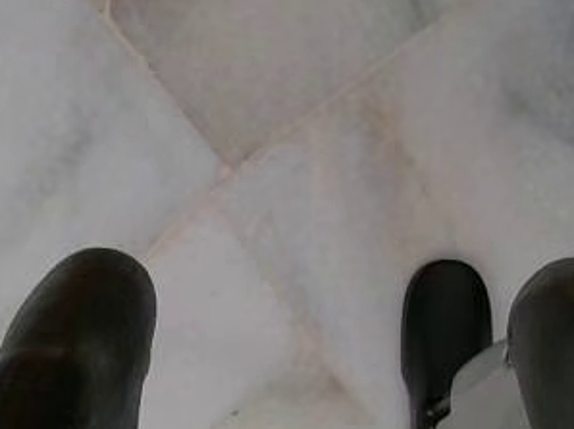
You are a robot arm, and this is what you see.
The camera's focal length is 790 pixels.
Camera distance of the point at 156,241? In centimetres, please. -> 65.6
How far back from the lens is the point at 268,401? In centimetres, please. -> 64.0
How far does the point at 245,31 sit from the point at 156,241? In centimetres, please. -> 18.9
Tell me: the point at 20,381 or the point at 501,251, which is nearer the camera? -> point at 20,381
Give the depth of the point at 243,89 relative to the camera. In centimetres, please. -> 65.8
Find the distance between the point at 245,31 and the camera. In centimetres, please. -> 66.1
